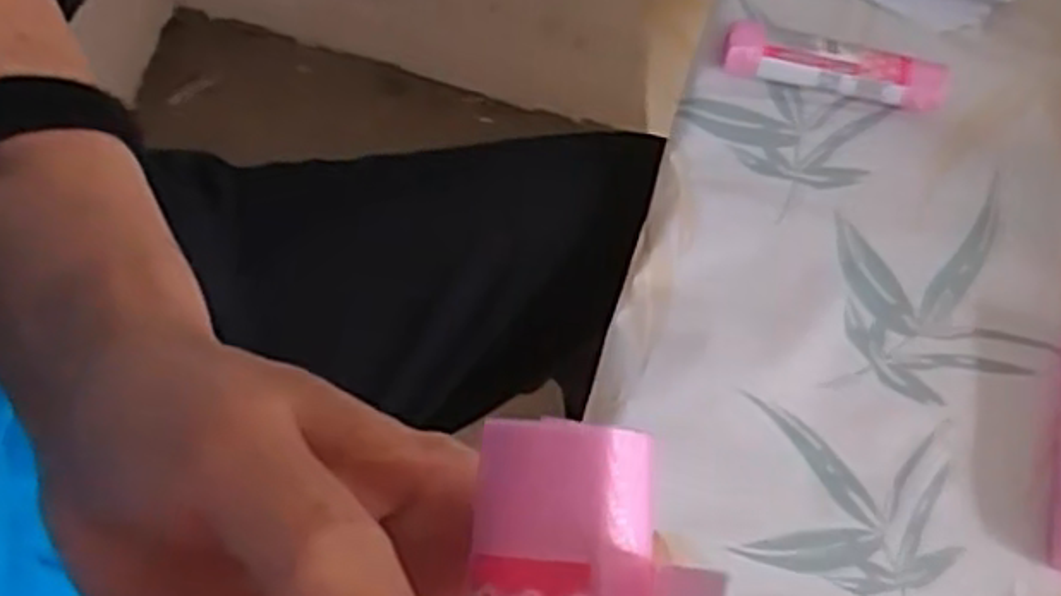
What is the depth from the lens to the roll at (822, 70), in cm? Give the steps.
Opposite edges: (724, 43), (946, 89)
Real size across the view ≈ 12.4 cm
Apparent size = √((946 − 724)² + (89 − 43)²) = 227 px
Focal length ≈ 1040 px
Depth = focal length × real size ÷ apparent size = 1040 × 12.4 ÷ 227 = 56.8 cm
